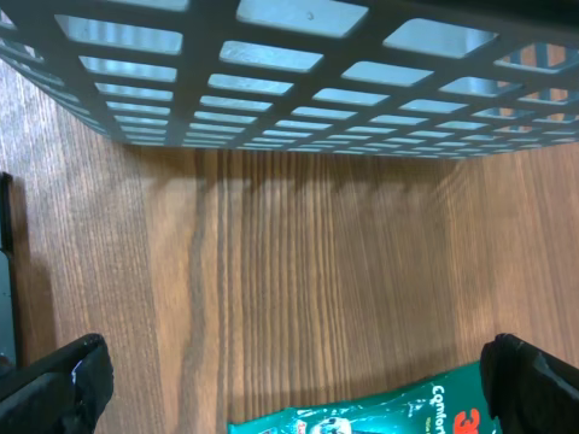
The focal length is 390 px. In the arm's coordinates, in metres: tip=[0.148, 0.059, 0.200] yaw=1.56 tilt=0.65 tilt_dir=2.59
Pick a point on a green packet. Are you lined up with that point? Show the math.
Green packet: at (438, 405)
Going straight down, the gripper lands at: (195, 284)
Error right in the image ≈ 0.211 m
Error up in the image ≈ -0.109 m
Image right, in the arm's axes = (cos(yaw), sin(yaw)) = (cos(1.56), sin(1.56)) = (0.011, 1.000)
Image up, in the arm's axes = (-sin(yaw), cos(yaw)) = (-1.000, 0.011)
Move = error right × image right + error up × image up = 0.211 × (0.011, 1.000) + (-0.109) × (-1.000, 0.011) = (0.111, 0.210) m
New position = tip + move = (0.148, 0.059) + (0.111, 0.210) = (0.259, 0.269) m
Distance to move = √(0.111² + 0.210²) = 0.238 m
Lined up (within 0.02 m)? 0.238 ≥ 0.02, so no
